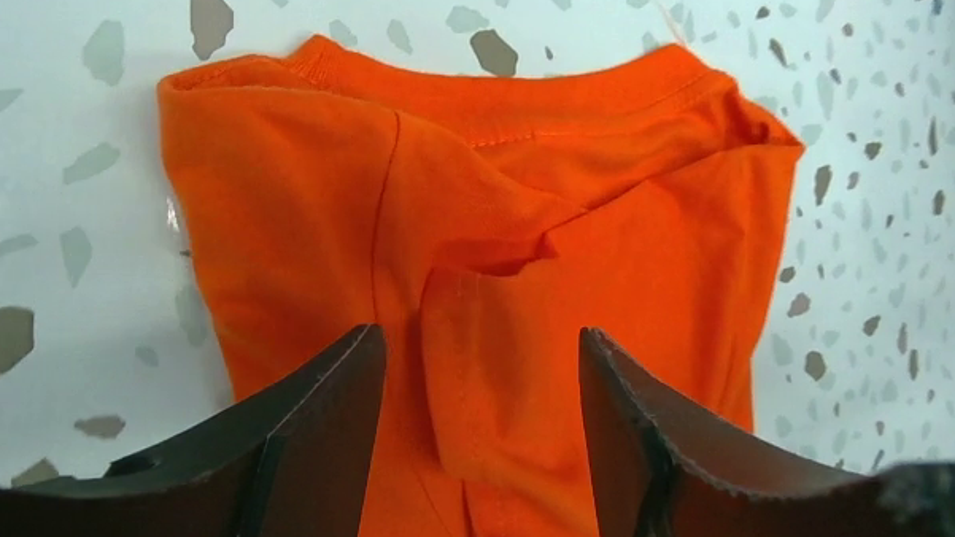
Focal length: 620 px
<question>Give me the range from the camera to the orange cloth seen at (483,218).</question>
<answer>It's 8.2 inches away.</answer>
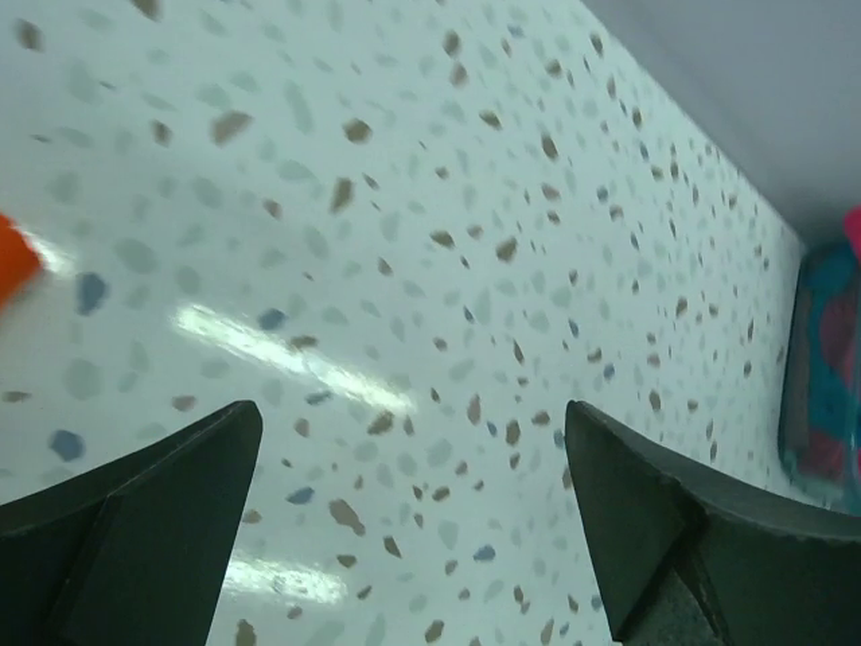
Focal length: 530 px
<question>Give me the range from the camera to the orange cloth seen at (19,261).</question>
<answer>It's 8.9 inches away.</answer>
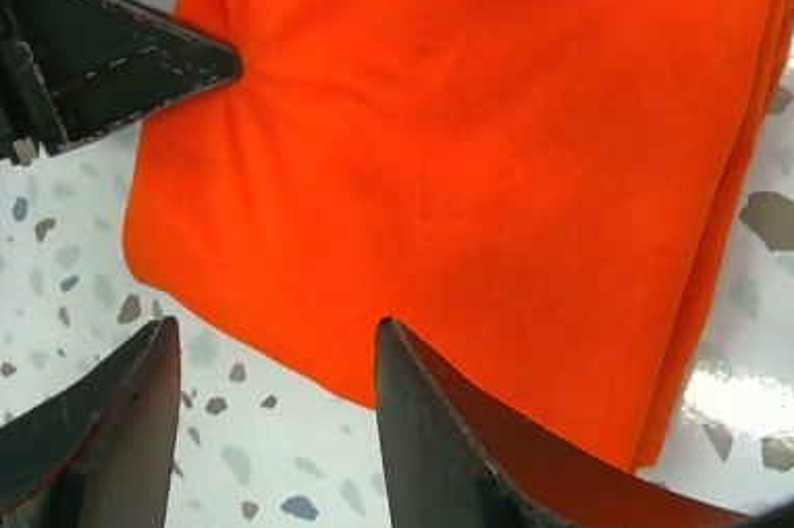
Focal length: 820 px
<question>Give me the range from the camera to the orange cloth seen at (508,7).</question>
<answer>It's 10.5 inches away.</answer>
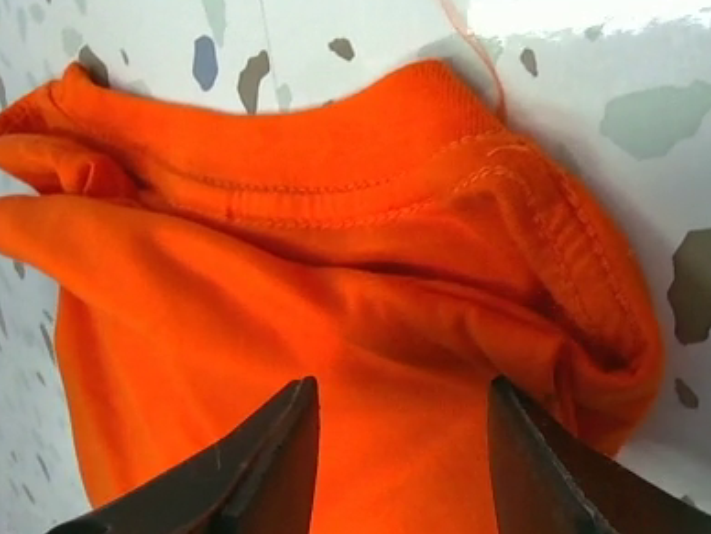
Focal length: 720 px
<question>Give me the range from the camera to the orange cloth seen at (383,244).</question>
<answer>It's 6.4 inches away.</answer>
